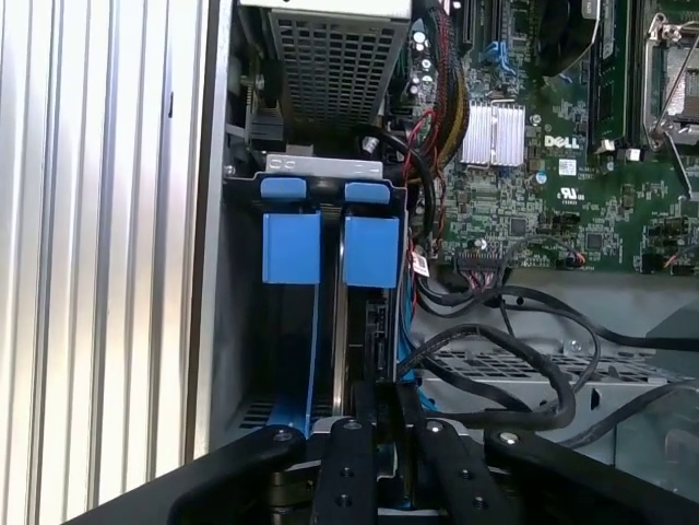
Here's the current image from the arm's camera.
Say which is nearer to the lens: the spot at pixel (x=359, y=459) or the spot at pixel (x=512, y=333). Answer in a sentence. It looks like the spot at pixel (x=359, y=459) is nearer.
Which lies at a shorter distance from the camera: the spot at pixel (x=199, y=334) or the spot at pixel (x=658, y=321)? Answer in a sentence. I'd say the spot at pixel (x=199, y=334).
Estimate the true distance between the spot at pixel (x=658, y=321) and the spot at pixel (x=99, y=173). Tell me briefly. Roughly 42.6 cm.
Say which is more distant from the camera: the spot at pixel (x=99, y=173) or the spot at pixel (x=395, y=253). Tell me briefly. The spot at pixel (x=99, y=173), by depth.
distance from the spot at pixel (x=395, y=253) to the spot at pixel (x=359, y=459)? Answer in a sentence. I'd say 8.7 cm.
